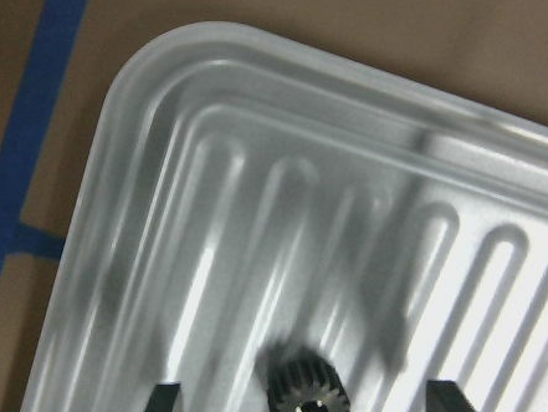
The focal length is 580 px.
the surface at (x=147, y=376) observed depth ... 16.4 cm
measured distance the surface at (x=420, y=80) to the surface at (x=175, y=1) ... 6.6 cm
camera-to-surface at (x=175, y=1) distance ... 14.3 cm
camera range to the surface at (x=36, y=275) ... 15.8 cm
